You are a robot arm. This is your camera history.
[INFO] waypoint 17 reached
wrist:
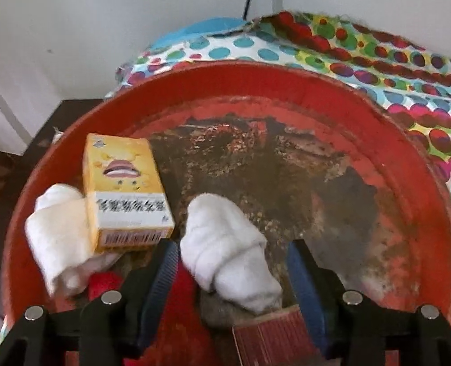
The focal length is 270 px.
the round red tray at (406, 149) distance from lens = 0.17 m
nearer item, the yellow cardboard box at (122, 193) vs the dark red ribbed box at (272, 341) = the dark red ribbed box
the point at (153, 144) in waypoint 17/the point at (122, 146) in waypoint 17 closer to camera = the point at (122, 146) in waypoint 17
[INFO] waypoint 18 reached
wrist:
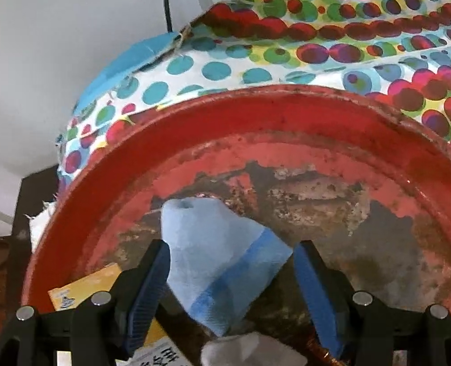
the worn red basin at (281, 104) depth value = 0.17 m
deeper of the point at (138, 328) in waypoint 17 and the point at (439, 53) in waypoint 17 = the point at (439, 53) in waypoint 17
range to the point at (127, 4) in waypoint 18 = 0.24 m
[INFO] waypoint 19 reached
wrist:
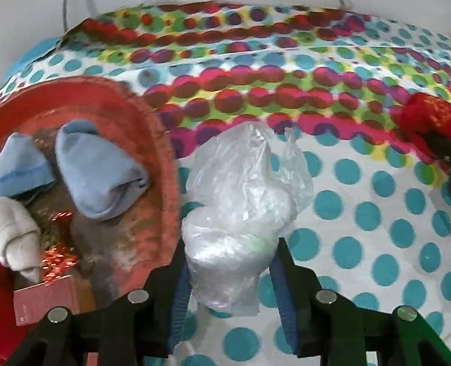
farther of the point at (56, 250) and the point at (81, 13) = the point at (81, 13)
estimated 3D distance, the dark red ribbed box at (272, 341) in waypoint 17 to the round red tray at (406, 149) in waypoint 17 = 0.16 m
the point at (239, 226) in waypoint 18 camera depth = 0.15 m
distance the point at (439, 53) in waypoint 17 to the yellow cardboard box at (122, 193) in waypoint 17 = 0.43 m
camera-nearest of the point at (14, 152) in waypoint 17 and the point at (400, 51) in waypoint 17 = the point at (400, 51) in waypoint 17
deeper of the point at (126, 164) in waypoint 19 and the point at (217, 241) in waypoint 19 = the point at (126, 164) in waypoint 19
